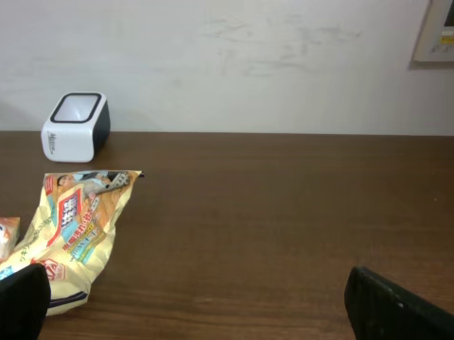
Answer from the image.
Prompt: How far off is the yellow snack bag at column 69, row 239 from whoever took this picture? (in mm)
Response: 313 mm

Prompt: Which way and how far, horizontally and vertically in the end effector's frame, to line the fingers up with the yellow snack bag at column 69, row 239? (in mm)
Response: left 130 mm; down 124 mm

